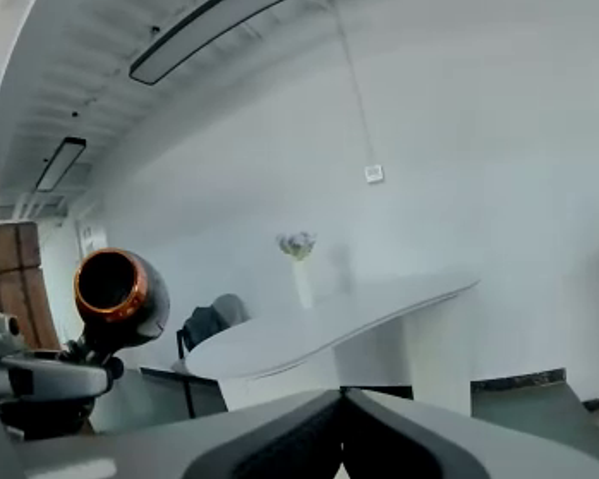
From the camera's point of view, is pixel (320, 141) or pixel (122, 224) farther away? -> pixel (122, 224)
How far away does pixel (556, 66) sit from the point where this was shot? -> approximately 86 centimetres
pixel (268, 321) vs pixel (342, 103), which is further away -> pixel (342, 103)
Depth of pixel (483, 196) from the viewer? -> approximately 111 centimetres
So how far away from us is pixel (261, 114) in this picture? -> approximately 169 centimetres
